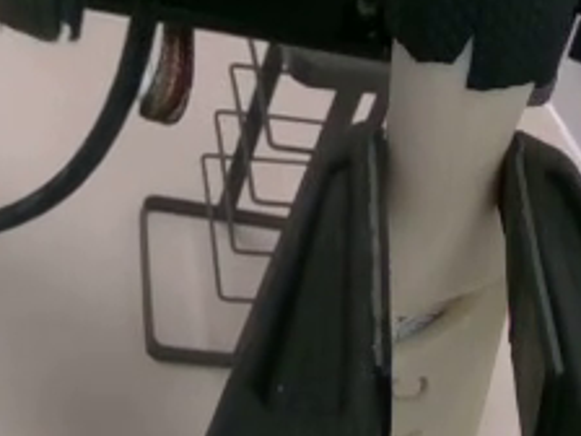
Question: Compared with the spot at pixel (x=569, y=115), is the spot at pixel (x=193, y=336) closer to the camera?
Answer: yes

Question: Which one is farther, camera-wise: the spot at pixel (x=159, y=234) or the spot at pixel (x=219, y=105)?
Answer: the spot at pixel (x=219, y=105)

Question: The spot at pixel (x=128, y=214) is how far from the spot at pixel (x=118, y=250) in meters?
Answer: ~0.035 m

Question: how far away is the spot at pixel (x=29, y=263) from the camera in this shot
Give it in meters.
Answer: ~0.513 m

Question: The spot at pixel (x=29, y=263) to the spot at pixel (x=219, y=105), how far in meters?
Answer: ~0.238 m

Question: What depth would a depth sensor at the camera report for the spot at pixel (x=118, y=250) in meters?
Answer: ~0.546 m

